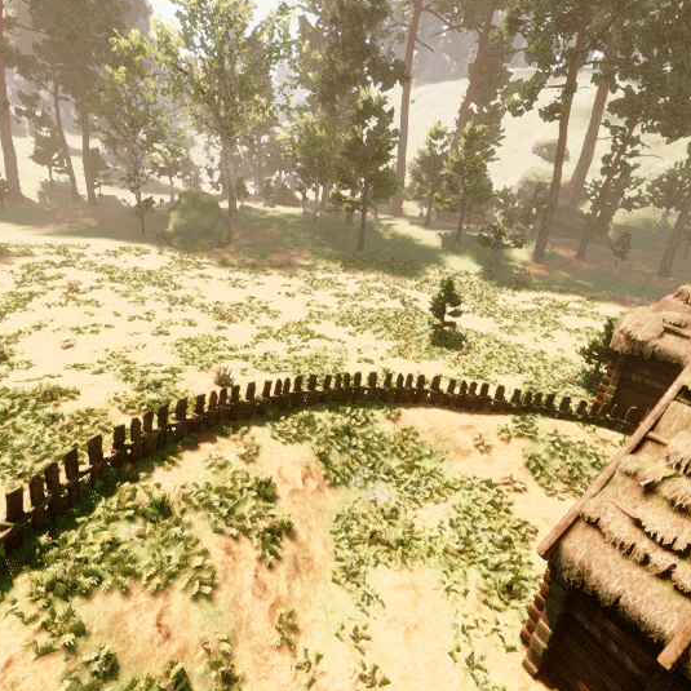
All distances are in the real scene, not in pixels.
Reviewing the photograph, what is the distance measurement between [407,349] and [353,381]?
506 cm

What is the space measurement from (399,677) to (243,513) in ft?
15.6

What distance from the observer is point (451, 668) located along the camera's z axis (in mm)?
9098

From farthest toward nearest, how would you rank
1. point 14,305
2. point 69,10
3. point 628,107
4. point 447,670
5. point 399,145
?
point 399,145 → point 69,10 → point 628,107 → point 14,305 → point 447,670

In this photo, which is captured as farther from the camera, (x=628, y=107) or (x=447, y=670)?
(x=628, y=107)

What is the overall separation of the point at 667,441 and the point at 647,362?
1026cm

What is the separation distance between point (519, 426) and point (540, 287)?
931 inches

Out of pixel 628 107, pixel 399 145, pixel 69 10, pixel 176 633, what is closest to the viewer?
pixel 176 633

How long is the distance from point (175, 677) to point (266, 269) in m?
30.1

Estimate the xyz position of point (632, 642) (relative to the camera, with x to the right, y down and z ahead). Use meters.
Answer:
(4.93, 5.08, 7.47)

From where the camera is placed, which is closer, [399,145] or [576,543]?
[576,543]

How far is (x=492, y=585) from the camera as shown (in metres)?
10.9

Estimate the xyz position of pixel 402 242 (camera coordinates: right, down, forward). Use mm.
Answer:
(5999, -11034, 43180)

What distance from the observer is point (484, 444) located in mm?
15468

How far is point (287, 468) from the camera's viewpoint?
12.6 metres

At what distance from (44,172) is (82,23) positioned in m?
26.0

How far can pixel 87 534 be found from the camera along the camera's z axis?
27.6 ft

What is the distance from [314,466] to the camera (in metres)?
13.2

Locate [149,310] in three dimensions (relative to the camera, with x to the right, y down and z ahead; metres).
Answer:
(-10.97, -2.01, 22.91)

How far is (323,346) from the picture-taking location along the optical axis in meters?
20.9

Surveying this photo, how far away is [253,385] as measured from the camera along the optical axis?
1349 centimetres

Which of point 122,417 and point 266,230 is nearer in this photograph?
point 122,417

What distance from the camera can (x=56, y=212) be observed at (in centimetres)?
4532
